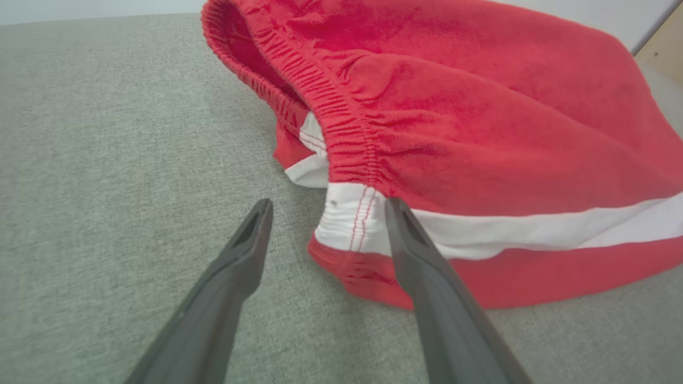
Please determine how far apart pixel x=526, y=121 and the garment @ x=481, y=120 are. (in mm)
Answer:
20 mm
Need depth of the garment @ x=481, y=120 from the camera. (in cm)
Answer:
12.8 cm
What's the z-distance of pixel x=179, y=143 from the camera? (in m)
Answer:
0.152 m
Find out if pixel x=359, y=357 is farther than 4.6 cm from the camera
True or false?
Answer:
True
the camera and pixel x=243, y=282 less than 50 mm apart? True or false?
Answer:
False
